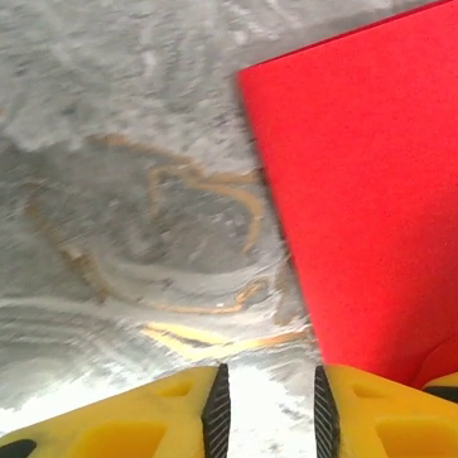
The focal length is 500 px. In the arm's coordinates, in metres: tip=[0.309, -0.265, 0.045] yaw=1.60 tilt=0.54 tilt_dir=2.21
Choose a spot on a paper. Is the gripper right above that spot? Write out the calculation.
Paper: pixel (410, 181)
Where the gripper would land: (216, 334)
Gap right in the image ≈ 0.055 m
Gap up in the image ≈ 0.034 m
Image right, in the arm's axes = (cos(yaw), sin(yaw)) = (cos(1.60), sin(1.60)) = (-0.029, 1.000)
Image up, in the arm's axes = (-sin(yaw), cos(yaw)) = (-1.000, -0.029)
Move = gap right × image right + gap up × image up = 0.055 × (-0.029, 1.000) + 0.034 × (-1.000, -0.029) = (-0.036, 0.054) m
New position = tip + move = (0.309, -0.265) + (-0.036, 0.054) = (0.273, -0.211) m
Distance to move = √((-0.036)² + 0.054²) = 0.065 m
Lined up (within 0.02 m)? 0.065 ≥ 0.02, so no
